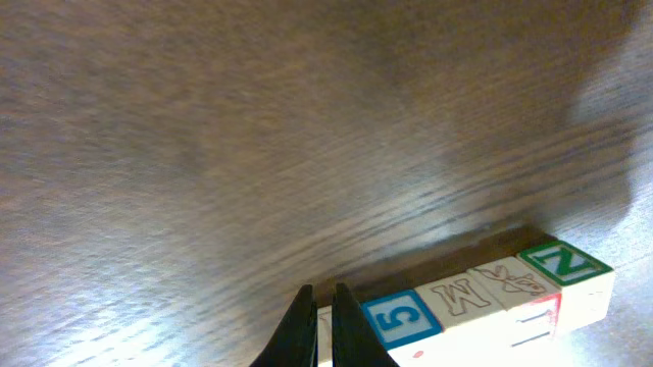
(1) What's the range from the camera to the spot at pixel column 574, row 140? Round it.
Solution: I'd say 6 inches.
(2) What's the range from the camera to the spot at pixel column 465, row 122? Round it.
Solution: I'd say 6 inches.
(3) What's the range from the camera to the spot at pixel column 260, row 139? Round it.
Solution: I'd say 5 inches.
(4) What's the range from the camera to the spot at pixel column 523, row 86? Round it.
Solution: I'd say 6 inches.
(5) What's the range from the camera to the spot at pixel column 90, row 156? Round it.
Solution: I'd say 4 inches.
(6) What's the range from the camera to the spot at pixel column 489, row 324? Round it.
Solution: I'd say 6 inches.
